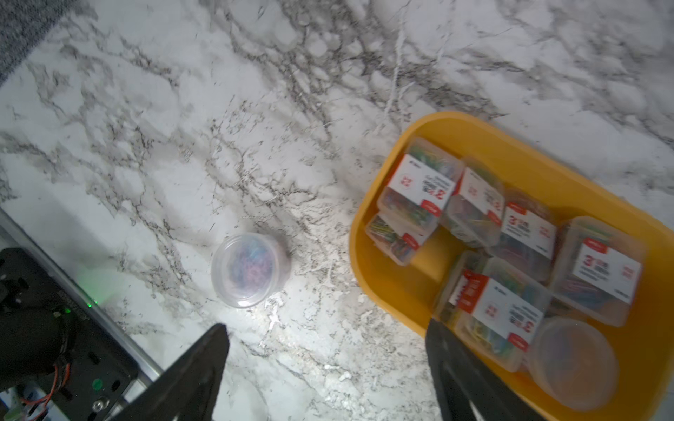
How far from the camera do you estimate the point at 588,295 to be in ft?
0.626

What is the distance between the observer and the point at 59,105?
11.31 inches

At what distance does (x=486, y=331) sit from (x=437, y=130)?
161 mm

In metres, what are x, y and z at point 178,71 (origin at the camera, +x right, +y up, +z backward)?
(-0.183, 0.152, -0.288)

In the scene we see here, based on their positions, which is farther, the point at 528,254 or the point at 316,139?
the point at 316,139

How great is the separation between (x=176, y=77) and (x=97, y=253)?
20.9cm

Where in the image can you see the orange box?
[368,254]

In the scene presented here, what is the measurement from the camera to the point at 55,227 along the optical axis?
0.873ft

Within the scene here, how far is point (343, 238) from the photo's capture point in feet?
0.833

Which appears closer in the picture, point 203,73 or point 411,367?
point 411,367

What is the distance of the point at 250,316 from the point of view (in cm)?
24.6

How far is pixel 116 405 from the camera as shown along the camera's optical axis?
0.781 ft

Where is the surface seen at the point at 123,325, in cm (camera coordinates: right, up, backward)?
(-21.7, -12.0, -25.0)

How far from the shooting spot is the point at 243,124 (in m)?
0.276

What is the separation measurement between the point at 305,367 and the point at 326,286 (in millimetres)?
76

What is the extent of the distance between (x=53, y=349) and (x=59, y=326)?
0.018 metres

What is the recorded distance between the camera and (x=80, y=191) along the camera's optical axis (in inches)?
10.68

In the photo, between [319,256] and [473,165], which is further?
[319,256]
